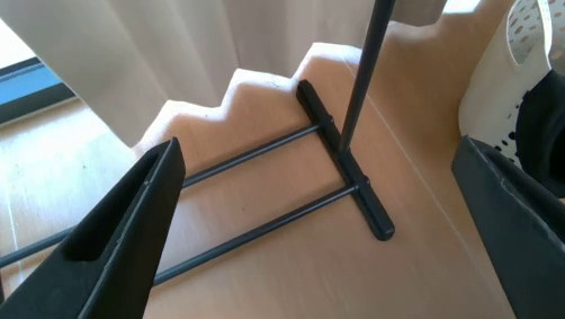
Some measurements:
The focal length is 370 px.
How far into the scene is pixel (362, 126), counting from the camera?
a: 870 millimetres
b: 1876 millimetres
-> a: 870 millimetres
Estimate how far from the lens pixel (199, 0) is.
a: 645 millimetres
b: 298 millimetres
c: 138 millimetres
d: 1397 millimetres
-> a: 645 millimetres
Along the viewing direction, how far away is pixel (375, 282)?
a: 2513 millimetres
b: 387 millimetres
c: 1347 millimetres
d: 722 millimetres
-> d: 722 millimetres
